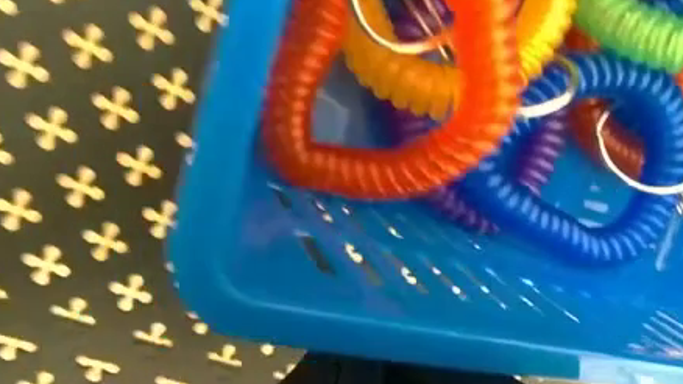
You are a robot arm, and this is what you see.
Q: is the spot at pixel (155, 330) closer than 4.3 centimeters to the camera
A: No.
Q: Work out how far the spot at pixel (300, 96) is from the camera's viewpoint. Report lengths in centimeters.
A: 9.0 centimeters.
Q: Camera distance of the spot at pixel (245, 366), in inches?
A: 4.5 inches.
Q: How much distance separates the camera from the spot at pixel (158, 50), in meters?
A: 0.097 meters.
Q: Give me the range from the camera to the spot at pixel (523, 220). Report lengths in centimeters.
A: 11.6 centimeters.
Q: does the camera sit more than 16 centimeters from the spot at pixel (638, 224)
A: No.
